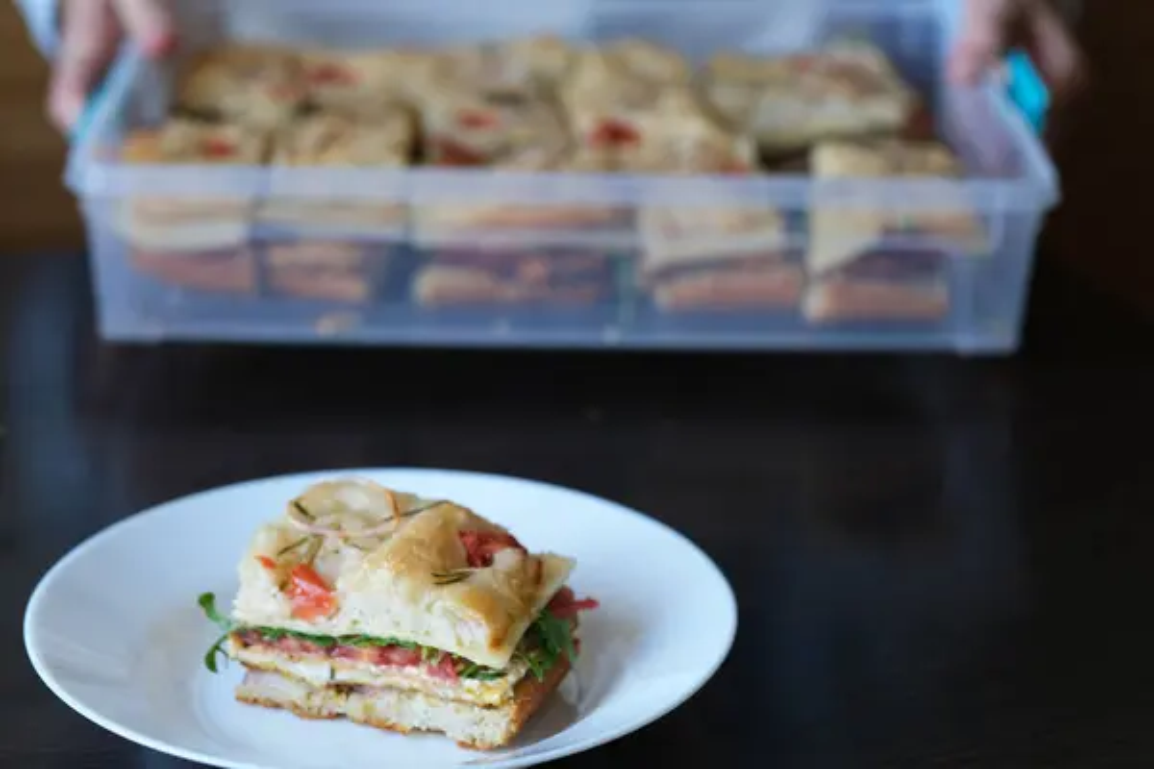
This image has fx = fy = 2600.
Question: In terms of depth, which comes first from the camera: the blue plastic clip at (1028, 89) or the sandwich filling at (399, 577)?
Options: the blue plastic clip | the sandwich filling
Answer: the sandwich filling

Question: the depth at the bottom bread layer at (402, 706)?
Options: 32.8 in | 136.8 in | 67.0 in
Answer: 32.8 in

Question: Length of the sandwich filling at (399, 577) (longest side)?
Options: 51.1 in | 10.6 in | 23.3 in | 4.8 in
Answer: 4.8 in

